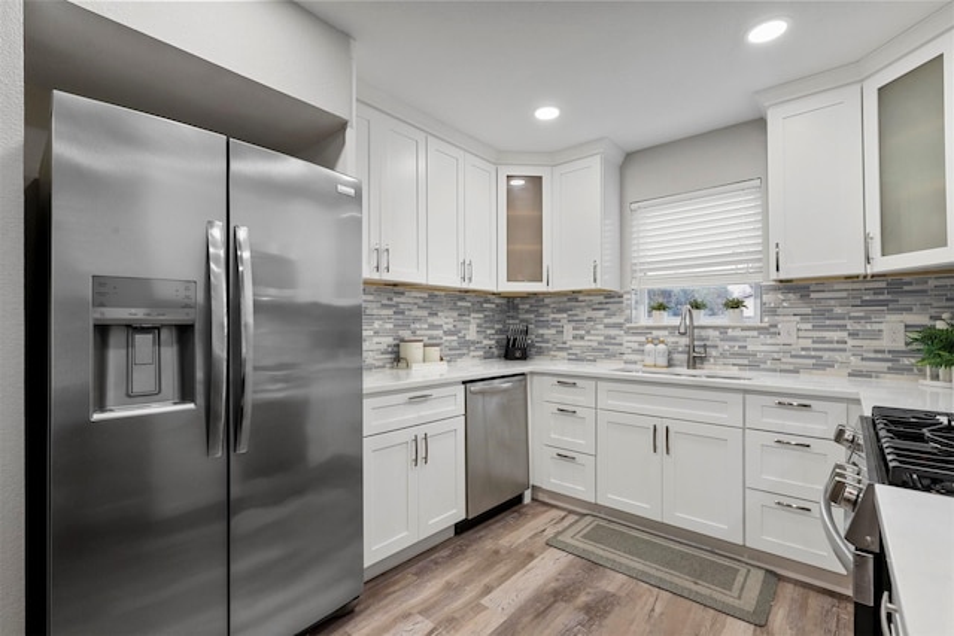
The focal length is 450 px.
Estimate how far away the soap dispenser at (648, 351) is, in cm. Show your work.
Edge pixels: (650, 336), (649, 367)
Actual size ≈ 20.3 cm
Size in pixels = √((650 - 649)² + (367 - 336)²) = 31 px
Distance from the camera = focal length × actual size / size in pixels = 450 × 20.3 / 31 = 294.7 cm
